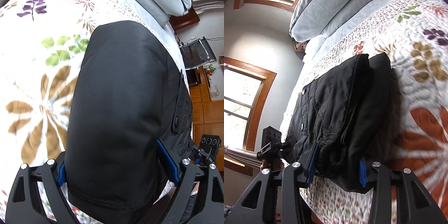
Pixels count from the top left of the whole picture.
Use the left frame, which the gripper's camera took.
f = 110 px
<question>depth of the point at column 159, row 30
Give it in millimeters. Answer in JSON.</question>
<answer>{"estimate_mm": 507}</answer>
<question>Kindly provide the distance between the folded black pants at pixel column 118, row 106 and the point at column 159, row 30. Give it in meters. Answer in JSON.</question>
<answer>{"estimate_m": 0.766}</answer>
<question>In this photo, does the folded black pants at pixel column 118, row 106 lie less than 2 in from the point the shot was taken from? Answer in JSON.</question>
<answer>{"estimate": false}</answer>
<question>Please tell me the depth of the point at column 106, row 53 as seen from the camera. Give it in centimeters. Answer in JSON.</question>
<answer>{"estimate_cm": 9.3}</answer>
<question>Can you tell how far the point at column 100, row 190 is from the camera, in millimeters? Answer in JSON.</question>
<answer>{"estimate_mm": 66}</answer>
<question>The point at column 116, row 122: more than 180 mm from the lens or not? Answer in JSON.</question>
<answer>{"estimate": false}</answer>
